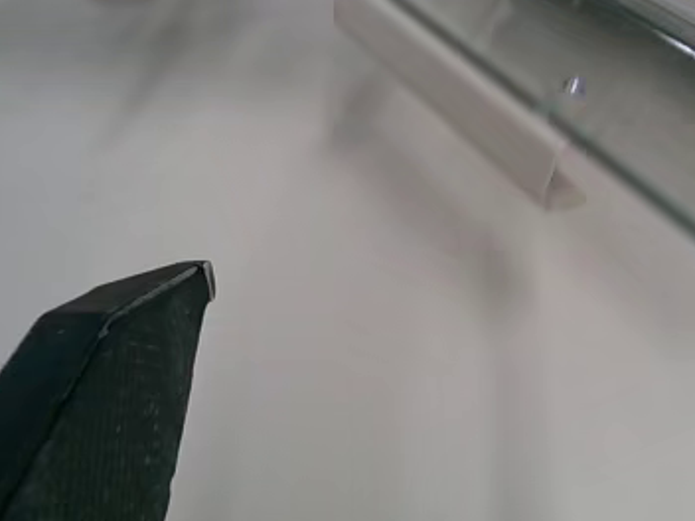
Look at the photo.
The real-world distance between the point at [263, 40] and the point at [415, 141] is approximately 0.116 metres.
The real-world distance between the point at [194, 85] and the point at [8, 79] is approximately 0.096 metres.
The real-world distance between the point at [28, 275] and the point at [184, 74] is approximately 0.125 metres.
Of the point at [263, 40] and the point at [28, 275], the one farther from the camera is the point at [263, 40].
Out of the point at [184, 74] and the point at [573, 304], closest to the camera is the point at [573, 304].
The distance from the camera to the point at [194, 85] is 0.370 metres.
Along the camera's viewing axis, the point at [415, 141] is 0.317 metres out.
